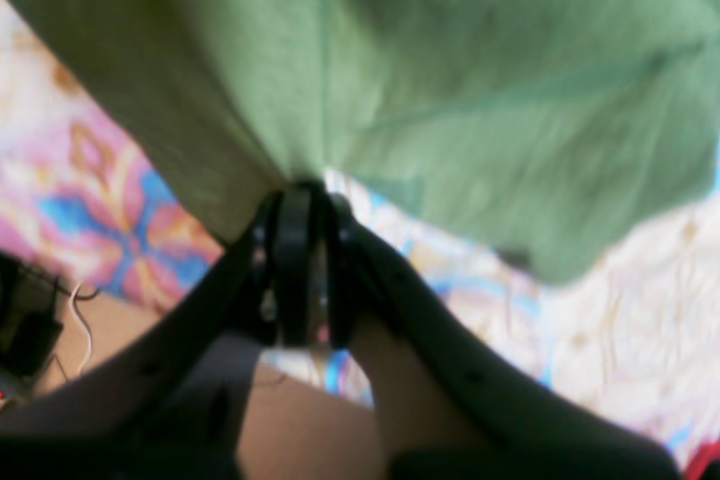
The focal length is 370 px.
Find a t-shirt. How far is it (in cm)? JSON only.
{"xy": [449, 101], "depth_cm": 10.3}
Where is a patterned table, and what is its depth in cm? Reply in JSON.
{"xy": [116, 221], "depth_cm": 11.1}
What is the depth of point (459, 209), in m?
0.114
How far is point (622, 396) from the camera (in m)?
0.149
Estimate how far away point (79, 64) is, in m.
0.094
